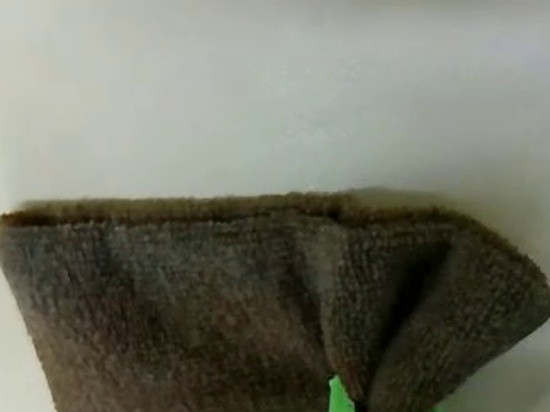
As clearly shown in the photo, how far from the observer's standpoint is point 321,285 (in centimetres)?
13.5

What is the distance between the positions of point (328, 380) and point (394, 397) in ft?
0.084

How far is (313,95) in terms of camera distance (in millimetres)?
141

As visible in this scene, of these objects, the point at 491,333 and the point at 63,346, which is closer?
the point at 491,333

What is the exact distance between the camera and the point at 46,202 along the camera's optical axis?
16.1 cm

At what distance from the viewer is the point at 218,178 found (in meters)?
0.150

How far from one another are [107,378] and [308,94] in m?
0.091

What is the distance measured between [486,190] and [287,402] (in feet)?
0.233

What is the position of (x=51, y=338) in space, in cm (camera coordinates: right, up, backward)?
(-6.1, -3.6, -15.9)

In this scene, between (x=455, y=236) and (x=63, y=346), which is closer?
(x=455, y=236)

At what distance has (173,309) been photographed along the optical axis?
14.9 centimetres

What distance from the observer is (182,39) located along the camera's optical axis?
14.4 cm

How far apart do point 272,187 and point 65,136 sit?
5.7 centimetres

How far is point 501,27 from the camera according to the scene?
129 mm

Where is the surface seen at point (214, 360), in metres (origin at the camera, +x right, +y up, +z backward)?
(-0.015, -0.039, -0.151)

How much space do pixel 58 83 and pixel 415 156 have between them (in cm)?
9.2

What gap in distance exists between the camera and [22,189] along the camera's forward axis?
16.1 cm

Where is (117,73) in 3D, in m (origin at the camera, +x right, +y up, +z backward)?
(-0.039, 0.033, -0.149)

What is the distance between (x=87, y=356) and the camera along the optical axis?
0.158 meters

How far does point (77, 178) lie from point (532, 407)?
13.4cm

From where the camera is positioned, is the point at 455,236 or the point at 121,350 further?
the point at 121,350
